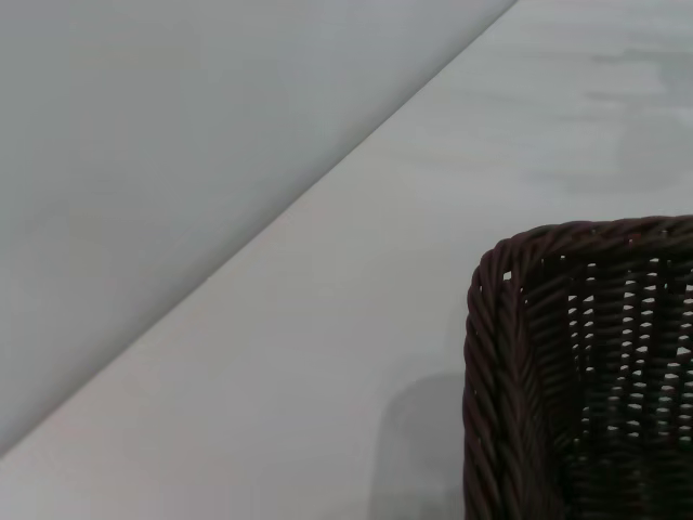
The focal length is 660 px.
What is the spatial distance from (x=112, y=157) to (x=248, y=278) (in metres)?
0.121

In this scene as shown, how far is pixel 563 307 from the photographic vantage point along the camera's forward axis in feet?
0.896

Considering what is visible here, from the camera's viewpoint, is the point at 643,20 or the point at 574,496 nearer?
the point at 574,496

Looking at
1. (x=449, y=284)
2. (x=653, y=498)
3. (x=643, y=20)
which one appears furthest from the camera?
(x=643, y=20)

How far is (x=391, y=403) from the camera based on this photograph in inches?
13.45

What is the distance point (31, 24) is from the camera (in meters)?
0.265

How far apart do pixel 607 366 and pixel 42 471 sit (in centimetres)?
26.8

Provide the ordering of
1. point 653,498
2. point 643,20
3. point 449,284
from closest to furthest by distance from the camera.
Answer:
point 653,498 → point 449,284 → point 643,20

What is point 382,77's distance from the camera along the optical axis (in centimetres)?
52.4

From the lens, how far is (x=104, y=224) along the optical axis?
33.2 centimetres

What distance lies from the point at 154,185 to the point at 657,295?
0.808ft

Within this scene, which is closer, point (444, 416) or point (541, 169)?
point (444, 416)

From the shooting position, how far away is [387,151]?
512 millimetres

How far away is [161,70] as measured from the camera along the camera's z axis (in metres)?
0.323

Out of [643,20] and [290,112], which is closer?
[290,112]

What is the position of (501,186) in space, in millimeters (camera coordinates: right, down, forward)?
(114, -53, 464)

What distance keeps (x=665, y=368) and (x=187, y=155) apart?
0.258m

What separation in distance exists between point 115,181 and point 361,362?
0.159m

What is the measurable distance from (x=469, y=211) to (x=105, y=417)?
10.24 inches

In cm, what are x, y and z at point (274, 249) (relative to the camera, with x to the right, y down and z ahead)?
(-4.3, -0.9, 43.2)

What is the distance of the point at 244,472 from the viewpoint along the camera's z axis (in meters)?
0.321

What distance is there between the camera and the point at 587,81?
558 millimetres

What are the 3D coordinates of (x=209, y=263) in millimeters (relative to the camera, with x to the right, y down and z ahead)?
(-82, 1, 418)
